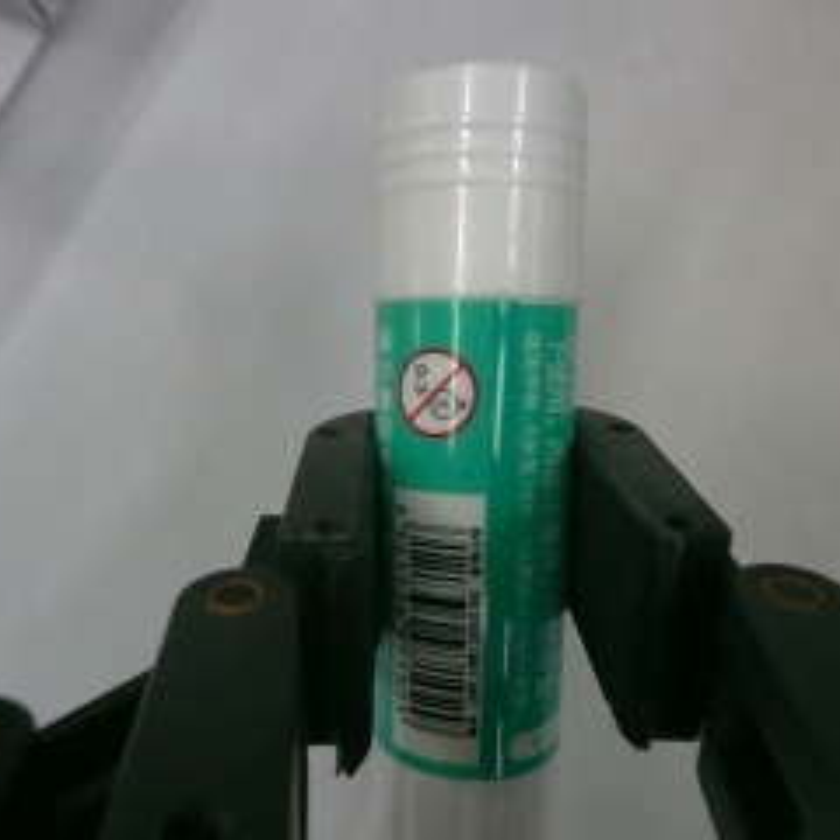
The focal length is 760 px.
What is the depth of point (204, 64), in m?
0.17
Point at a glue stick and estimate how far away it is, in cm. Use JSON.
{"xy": [481, 166], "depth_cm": 6.9}
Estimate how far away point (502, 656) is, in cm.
7.7
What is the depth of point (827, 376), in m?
0.15
